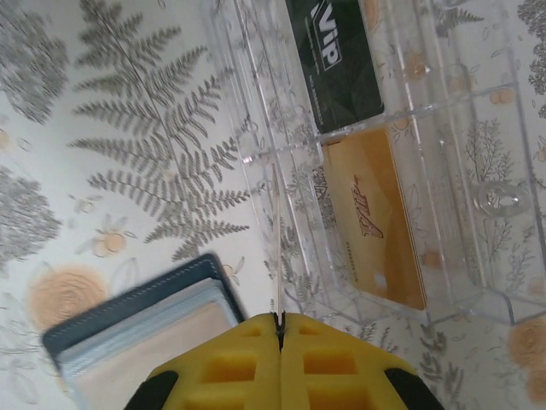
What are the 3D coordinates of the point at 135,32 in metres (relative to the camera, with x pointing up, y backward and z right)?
(0.098, -0.188, -0.080)

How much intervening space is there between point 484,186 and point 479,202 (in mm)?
12

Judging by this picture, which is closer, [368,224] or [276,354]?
[276,354]

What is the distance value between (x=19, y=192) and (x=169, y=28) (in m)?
0.123

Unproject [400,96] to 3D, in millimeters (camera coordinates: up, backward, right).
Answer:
(75, -230, 87)

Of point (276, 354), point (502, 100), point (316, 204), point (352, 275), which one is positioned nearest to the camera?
point (276, 354)

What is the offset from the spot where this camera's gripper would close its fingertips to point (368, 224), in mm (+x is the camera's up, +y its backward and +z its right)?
(26, -78, 46)

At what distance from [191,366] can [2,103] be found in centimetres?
18.8

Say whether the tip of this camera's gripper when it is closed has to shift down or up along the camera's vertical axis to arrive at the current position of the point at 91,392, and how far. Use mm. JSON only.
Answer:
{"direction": "down", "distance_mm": 67}

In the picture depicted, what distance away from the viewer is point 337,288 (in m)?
0.226

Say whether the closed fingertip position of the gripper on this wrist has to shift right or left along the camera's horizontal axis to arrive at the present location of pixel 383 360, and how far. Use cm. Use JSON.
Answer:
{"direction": "right", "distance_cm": 2.0}

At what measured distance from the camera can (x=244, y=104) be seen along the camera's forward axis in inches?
8.05

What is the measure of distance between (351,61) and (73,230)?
0.171 meters

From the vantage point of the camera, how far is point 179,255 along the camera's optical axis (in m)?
0.200

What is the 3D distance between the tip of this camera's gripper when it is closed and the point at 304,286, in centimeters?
12.9

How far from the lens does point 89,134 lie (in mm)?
185

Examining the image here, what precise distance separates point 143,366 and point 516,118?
0.312 metres

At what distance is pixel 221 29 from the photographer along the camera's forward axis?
0.652 feet

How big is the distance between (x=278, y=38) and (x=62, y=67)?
12.5cm

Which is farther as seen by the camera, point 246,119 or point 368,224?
point 246,119

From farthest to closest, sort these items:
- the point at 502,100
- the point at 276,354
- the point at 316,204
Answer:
the point at 502,100, the point at 316,204, the point at 276,354

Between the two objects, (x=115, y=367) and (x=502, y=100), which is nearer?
(x=115, y=367)

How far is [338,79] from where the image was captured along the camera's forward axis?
161 millimetres

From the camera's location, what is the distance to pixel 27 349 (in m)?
0.183

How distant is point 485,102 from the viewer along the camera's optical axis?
24.7cm

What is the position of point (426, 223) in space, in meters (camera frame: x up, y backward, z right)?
(-0.013, -0.240, 0.110)

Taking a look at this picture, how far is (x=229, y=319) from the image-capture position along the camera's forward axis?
19.6cm
